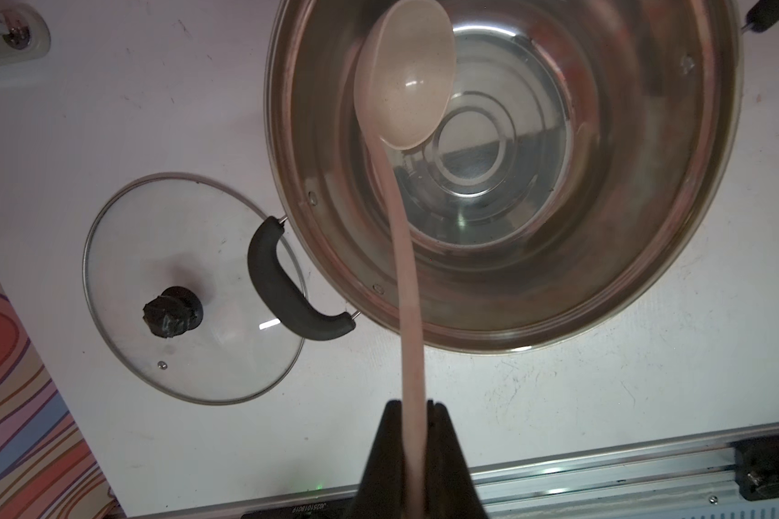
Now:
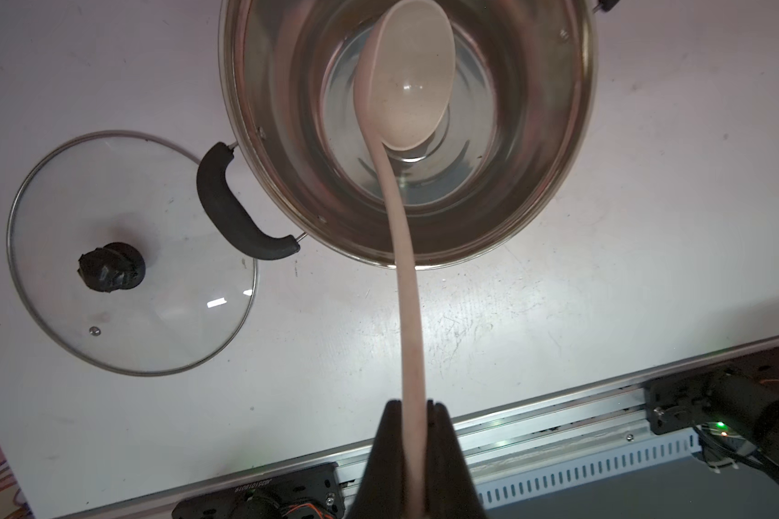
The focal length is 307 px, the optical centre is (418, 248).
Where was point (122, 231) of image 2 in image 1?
[180, 272]
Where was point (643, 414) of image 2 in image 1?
[731, 475]
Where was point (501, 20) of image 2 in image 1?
[592, 34]
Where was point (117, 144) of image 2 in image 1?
[171, 187]
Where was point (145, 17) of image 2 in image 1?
[189, 54]
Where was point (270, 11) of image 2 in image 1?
[319, 58]
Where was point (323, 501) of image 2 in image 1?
out of view
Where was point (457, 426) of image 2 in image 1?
[512, 471]
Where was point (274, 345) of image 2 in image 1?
[325, 381]
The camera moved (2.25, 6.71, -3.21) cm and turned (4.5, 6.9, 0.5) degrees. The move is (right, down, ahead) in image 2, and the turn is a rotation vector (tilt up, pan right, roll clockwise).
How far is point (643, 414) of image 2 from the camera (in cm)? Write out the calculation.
Same point in image 1: (731, 475)
Lens distortion: small, but non-square pixels can throw off triangulation
Depth by eye ~ 40.5 cm
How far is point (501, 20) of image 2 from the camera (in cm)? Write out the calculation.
Same point in image 1: (592, 34)
Lens distortion: small, but non-square pixels can throw off triangulation
Depth by eye ~ 28.5 cm
